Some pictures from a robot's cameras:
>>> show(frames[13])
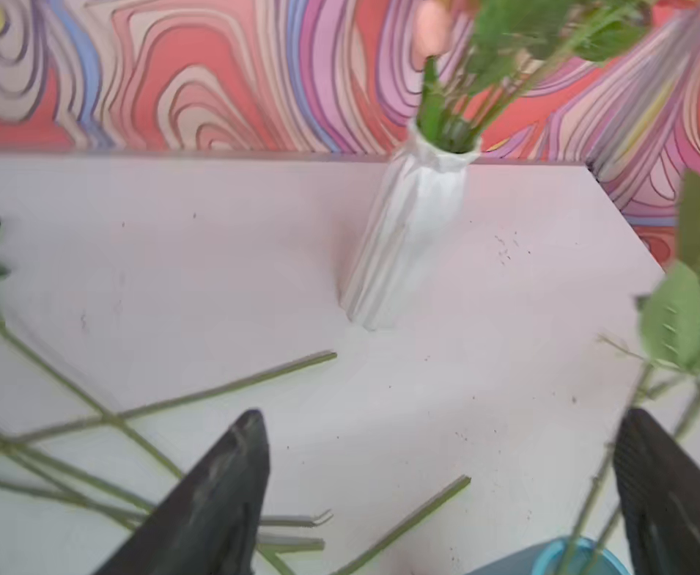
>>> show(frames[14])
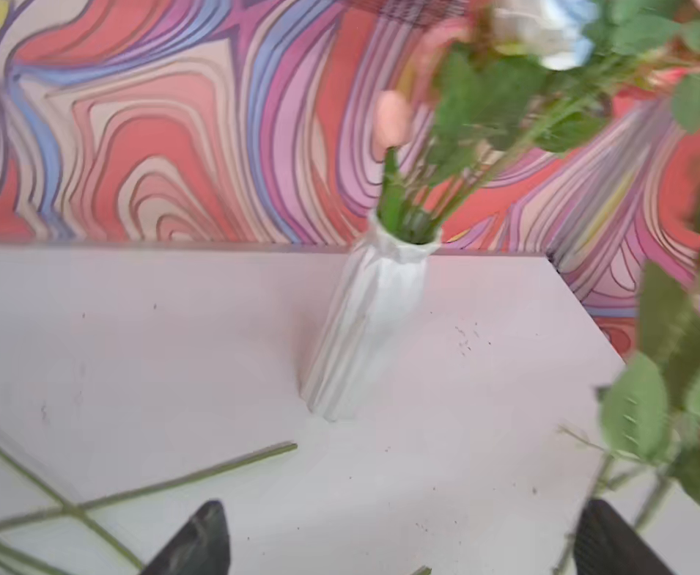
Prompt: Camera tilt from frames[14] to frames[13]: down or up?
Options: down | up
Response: down

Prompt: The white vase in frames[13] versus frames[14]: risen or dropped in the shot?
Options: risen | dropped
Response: risen

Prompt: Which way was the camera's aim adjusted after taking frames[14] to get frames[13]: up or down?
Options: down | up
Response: down

